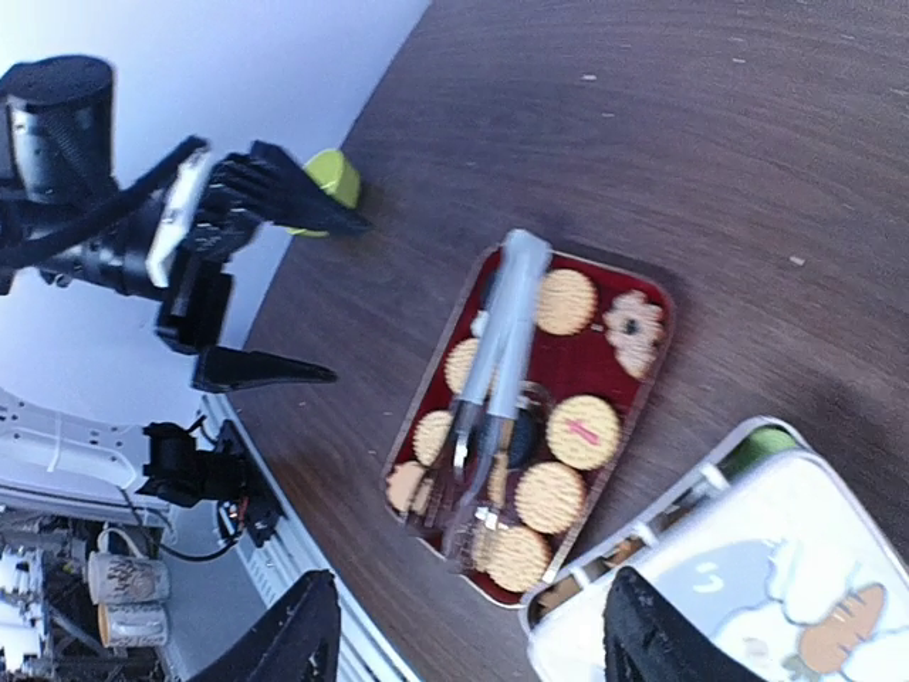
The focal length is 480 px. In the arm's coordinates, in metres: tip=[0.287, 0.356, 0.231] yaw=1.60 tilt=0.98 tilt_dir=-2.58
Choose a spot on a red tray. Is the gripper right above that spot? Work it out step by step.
Red tray: pixel (573, 365)
Spot straight below the gripper: (660, 544)
Error right in the image ≈ -0.067 m
Error up in the image ≈ 0.121 m
Image right, in the arm's axes = (cos(yaw), sin(yaw)) = (cos(1.60), sin(1.60)) = (-0.029, 1.000)
Image up, in the arm's axes = (-sin(yaw), cos(yaw)) = (-1.000, -0.029)
Move = error right × image right + error up × image up = -0.067 × (-0.029, 1.000) + 0.121 × (-1.000, -0.029) = (-0.119, -0.071) m
Goal = tip + move = (0.287, 0.356) + (-0.119, -0.071) = (0.168, 0.285) m
Length of the move = √((-0.119)² + (-0.071)²) = 0.139 m
Lined up (within 0.02 m)? 0.139 ≥ 0.02, so no
